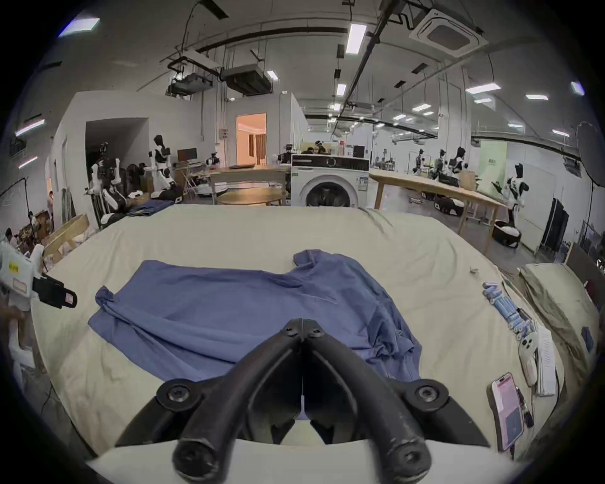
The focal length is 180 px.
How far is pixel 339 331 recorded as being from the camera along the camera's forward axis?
0.269 meters

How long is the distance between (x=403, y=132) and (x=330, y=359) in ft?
28.612

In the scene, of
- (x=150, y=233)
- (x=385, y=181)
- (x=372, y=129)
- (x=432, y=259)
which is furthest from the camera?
(x=372, y=129)

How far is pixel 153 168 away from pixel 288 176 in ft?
10.489

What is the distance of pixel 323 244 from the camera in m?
0.555

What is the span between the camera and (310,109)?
657.1 cm

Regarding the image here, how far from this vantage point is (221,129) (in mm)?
4988

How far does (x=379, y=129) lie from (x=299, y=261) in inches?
320.75

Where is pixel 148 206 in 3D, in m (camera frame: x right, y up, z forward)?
(-0.972, 0.222, 0.843)

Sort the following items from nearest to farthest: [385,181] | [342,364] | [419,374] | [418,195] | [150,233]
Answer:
1. [342,364]
2. [419,374]
3. [150,233]
4. [385,181]
5. [418,195]

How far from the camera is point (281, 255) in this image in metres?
0.496

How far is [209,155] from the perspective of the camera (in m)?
5.063

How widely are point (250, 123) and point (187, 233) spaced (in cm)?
679.3

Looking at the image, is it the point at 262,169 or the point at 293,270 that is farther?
the point at 262,169

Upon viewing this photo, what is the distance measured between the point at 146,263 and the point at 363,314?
58.0 centimetres

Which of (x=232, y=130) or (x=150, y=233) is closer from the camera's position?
(x=150, y=233)

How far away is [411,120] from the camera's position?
5.728 meters

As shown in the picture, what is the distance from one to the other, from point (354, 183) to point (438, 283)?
104.3 centimetres

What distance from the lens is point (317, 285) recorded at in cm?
35.3

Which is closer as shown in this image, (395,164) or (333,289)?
(333,289)

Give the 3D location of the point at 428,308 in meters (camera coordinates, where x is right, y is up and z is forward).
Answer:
(0.272, -0.143, 0.309)

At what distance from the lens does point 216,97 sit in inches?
164.52

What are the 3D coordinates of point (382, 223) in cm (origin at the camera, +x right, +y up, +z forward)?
(34.7, 8.2, 72.4)
